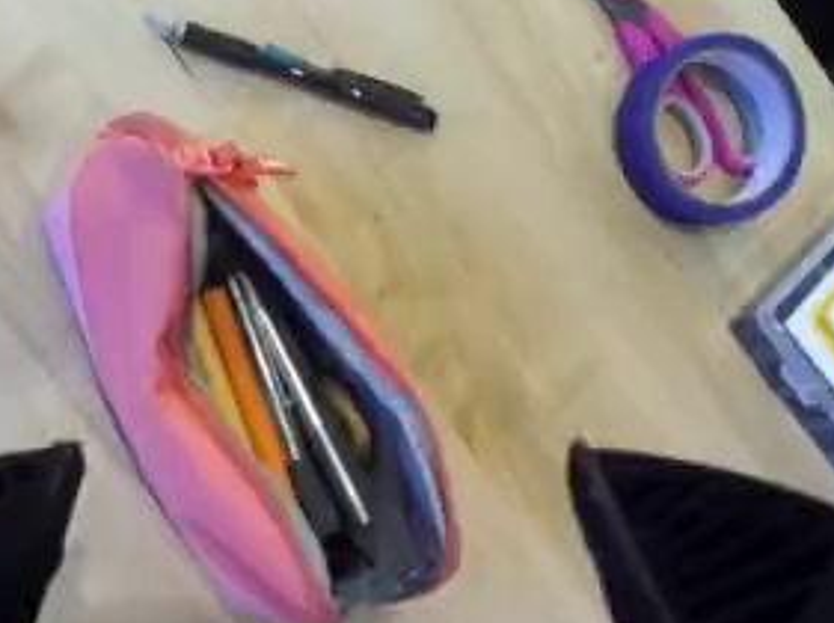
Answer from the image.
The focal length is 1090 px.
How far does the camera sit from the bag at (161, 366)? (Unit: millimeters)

395 mm

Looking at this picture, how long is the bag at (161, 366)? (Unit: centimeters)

22.4 cm

